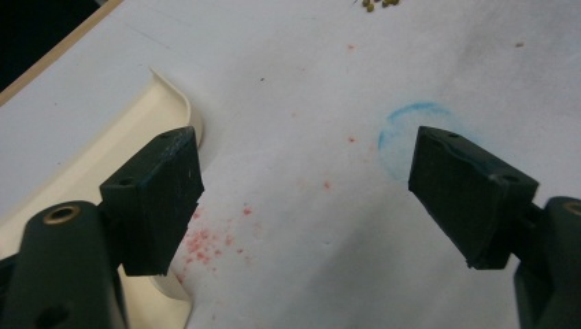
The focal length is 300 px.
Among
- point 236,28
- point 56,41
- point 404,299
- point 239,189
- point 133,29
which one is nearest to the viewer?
point 404,299

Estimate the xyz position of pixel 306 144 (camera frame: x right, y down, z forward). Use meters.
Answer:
(0.009, -0.012, 0.172)

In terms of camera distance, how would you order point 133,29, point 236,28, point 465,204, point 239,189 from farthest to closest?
point 133,29, point 236,28, point 239,189, point 465,204

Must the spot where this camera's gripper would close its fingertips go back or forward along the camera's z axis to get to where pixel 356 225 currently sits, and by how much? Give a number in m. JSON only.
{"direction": "forward", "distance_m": 0.033}

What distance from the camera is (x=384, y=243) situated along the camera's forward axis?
0.437 feet

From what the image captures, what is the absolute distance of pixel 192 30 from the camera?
273mm

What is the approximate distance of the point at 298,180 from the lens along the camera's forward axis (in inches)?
6.40

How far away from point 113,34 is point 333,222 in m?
0.328

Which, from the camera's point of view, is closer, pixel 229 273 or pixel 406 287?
pixel 406 287

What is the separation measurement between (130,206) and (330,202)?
98 mm

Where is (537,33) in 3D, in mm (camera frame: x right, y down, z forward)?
(130, -69, 156)

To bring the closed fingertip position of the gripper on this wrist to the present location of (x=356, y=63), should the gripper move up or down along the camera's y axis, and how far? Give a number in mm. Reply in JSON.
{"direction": "up", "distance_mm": 59}

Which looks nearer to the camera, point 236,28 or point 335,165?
point 335,165

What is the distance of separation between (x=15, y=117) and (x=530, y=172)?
43.0 cm

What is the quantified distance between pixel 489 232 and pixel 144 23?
13.97 inches

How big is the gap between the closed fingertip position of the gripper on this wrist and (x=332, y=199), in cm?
5.1

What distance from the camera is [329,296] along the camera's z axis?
0.427 feet

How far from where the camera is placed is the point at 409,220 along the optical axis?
0.134 m

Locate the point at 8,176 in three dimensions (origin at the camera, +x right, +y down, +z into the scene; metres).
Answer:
(-0.246, 0.010, 0.258)

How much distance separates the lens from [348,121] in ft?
0.556

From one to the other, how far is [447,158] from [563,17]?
140mm

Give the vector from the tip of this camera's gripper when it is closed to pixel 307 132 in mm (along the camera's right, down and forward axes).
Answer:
(5, -14, 68)

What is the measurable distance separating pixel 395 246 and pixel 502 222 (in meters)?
0.063

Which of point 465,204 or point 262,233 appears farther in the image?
point 262,233

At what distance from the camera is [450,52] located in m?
0.169

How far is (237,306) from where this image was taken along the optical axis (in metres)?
0.141

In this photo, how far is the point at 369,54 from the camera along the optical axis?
0.617 ft
